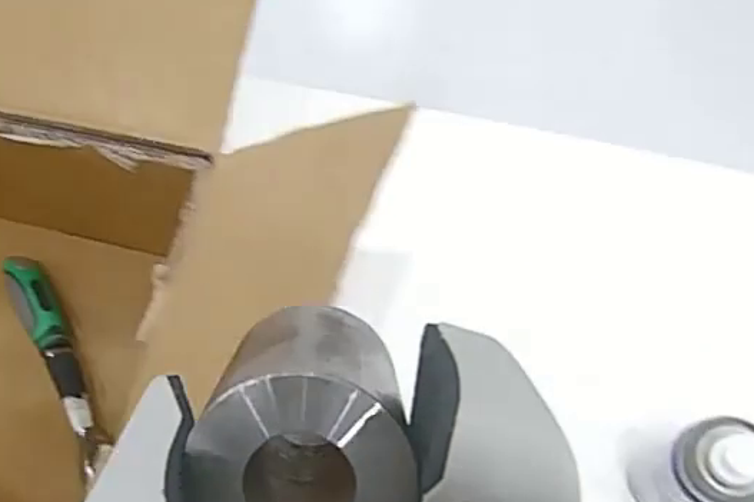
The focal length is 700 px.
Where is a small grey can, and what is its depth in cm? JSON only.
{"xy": [706, 465], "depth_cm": 30.2}
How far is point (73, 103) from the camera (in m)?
0.336
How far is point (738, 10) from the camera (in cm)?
108.5
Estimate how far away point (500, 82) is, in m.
1.130
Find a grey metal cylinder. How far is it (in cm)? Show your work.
Location: (305, 454)
Endpoints: (185, 475), (403, 423)
Apparent size = √((403 - 185)² + (475 - 423)²) = 224 px
Actual size ≈ 3.5 cm
Depth = focal length · actual size / apparent size = 700 · 3.5 / 224 = 10.9 cm
